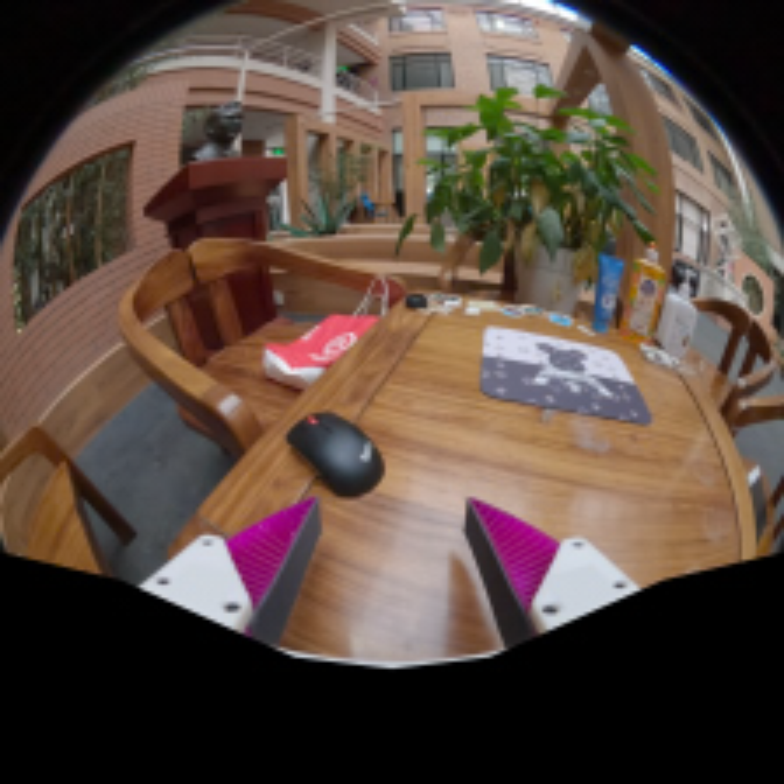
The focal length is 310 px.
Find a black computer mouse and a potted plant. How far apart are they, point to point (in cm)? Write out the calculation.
Black computer mouse: at (337, 453), depth ≈ 24.9 cm
Potted plant: at (533, 194), depth ≈ 72.6 cm
Offset in the image plane ≈ 82.0 cm
Depth offset = 72.6 - 24.9 = 47.7 cm
Straight-line distance = √(offset in the image plane² + depth offset²) = √(82.0² + 47.7²) = 94.9 cm
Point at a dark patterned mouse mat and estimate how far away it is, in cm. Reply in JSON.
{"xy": [565, 372], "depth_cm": 38.4}
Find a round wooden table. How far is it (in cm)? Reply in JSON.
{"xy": [439, 474], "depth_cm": 26.0}
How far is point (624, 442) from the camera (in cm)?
27.0
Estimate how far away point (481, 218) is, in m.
0.880
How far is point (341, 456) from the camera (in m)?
0.247
